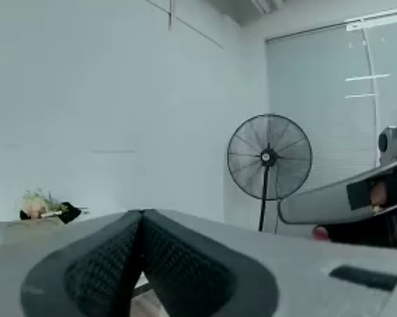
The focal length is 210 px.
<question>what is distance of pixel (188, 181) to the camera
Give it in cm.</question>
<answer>about 178.3 cm</answer>
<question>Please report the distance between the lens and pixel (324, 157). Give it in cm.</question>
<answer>about 216.9 cm</answer>
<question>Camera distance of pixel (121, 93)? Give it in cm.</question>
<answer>about 117.0 cm</answer>
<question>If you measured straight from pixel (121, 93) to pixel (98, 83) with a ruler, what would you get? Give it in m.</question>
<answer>about 0.164 m</answer>
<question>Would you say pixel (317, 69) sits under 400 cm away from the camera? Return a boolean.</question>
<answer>true</answer>
